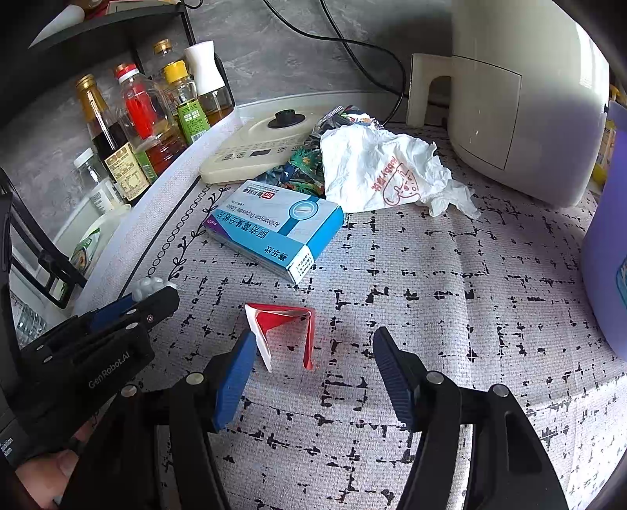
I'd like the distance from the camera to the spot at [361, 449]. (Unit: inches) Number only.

3.8

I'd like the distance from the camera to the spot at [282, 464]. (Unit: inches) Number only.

3.8

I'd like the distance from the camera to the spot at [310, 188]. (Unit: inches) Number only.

7.9

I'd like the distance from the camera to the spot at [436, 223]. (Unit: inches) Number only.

7.1

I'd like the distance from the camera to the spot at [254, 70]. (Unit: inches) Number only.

12.5

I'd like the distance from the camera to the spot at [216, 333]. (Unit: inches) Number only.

6.0

